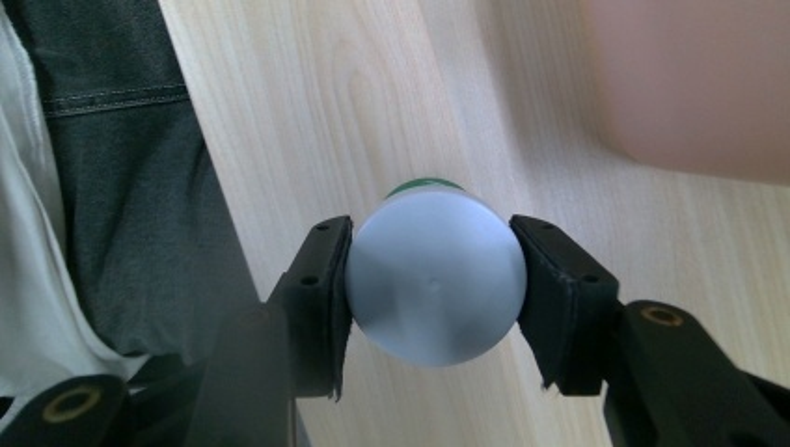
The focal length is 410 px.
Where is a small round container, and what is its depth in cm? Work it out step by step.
Pixel: (435, 265)
Edge pixels: (369, 220), (502, 337)
Apparent size = √((502 - 369)² + (337 - 220)²) = 177 px
True size ≈ 3.7 cm
Distance from the camera = focal length × true size / apparent size = 410 × 3.7 / 177 = 8.6 cm
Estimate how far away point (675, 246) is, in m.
0.169
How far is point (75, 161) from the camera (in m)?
0.240
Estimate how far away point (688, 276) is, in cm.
17.1
